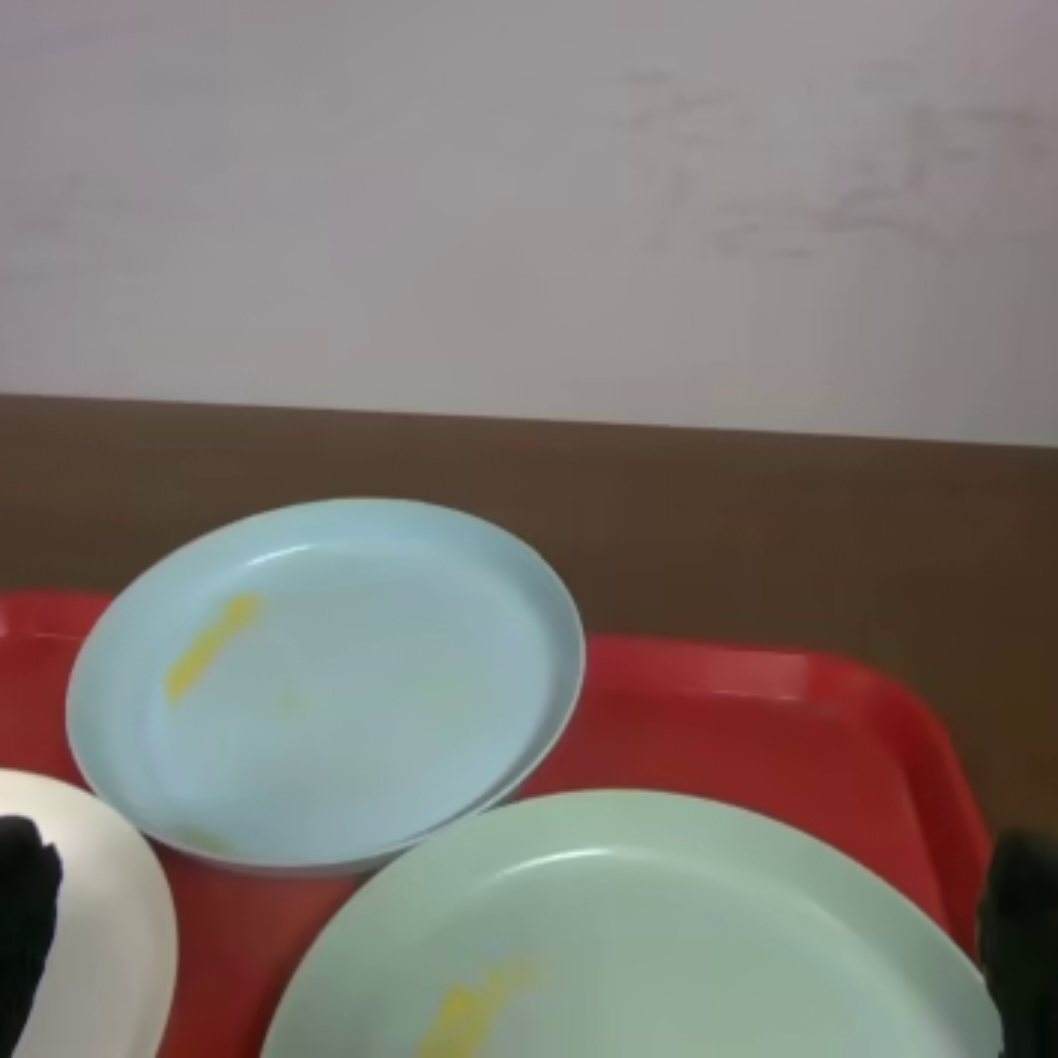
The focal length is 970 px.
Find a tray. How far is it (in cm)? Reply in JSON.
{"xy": [775, 730], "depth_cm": 36.4}
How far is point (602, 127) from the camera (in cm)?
53.6
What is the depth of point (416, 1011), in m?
0.26
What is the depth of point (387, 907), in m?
0.27
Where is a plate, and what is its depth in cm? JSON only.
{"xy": [629, 925], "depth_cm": 28.1}
